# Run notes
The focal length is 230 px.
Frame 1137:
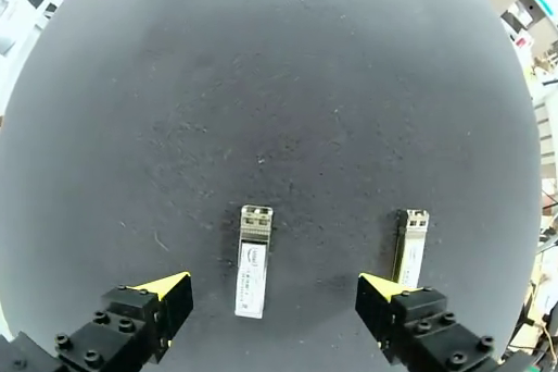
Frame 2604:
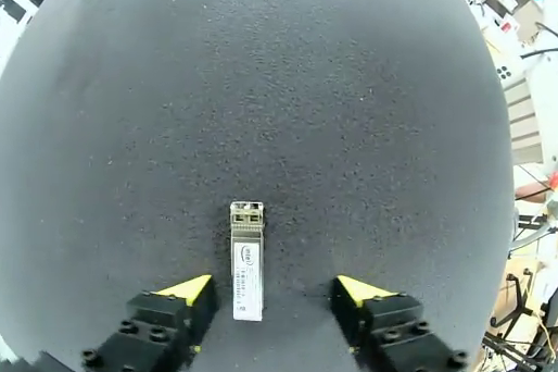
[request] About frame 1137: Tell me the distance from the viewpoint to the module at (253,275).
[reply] 10 cm
